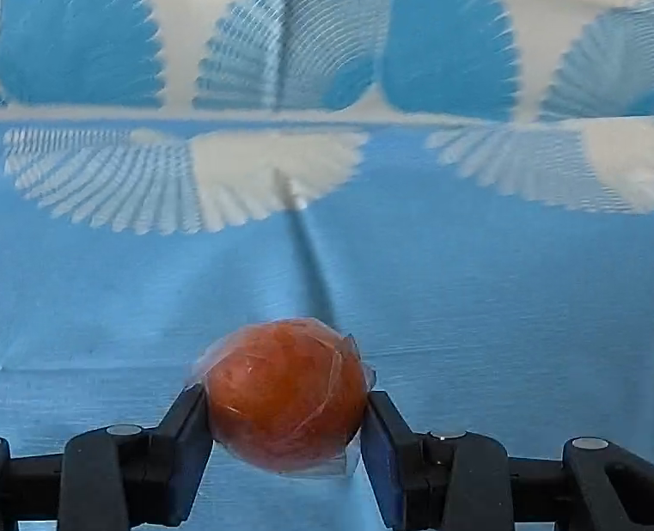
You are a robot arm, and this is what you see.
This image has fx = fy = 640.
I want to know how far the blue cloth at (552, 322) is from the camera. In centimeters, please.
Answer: 32.8
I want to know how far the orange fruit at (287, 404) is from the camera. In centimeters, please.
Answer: 12.0
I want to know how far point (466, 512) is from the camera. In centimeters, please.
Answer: 7.5
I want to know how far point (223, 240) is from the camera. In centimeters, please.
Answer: 36.6
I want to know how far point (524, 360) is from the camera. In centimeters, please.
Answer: 30.3
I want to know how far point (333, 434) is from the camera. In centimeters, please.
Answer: 12.2
